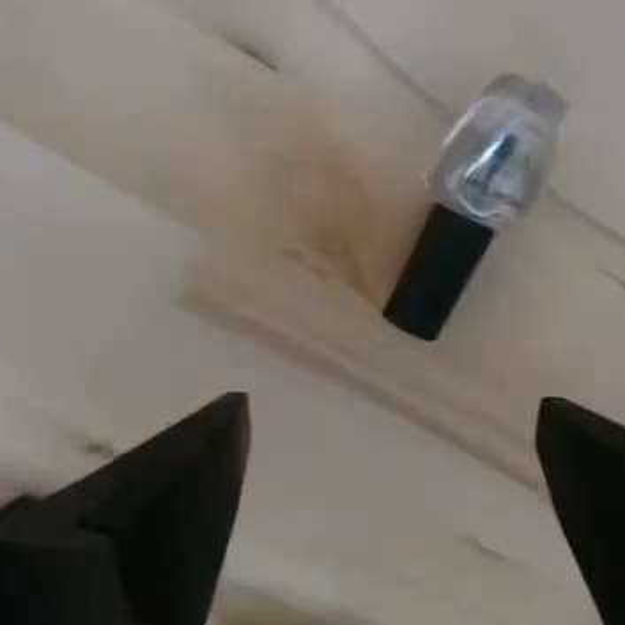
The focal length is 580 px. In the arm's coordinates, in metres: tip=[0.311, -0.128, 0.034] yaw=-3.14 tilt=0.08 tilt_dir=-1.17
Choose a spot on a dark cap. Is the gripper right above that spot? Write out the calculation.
Dark cap: pixel (439, 275)
Spot straight below the gripper: (383, 332)
Offset right in the image: about 0.013 m
Offset up in the image: about 0.018 m
Image right, in the arm's axes = (cos(yaw), sin(yaw)) = (cos(-3.14), sin(-3.14)) = (-1.000, -0.002)
Image up, in the arm's axes = (-sin(yaw), cos(yaw)) = (0.002, -1.000)
Move = offset right * image right + offset up * image up = 0.013 * (-1.000, -0.002) + 0.018 * (0.002, -1.000) = (-0.013, -0.018) m
New position = tip + move = (0.311, -0.128) + (-0.013, -0.018) = (0.298, -0.146) m
Length of the move = sqrt((-0.013)^2 + (-0.018)^2) = 0.022 m
Lined up (within 0.02 m)? 0.022 >= 0.02, so no
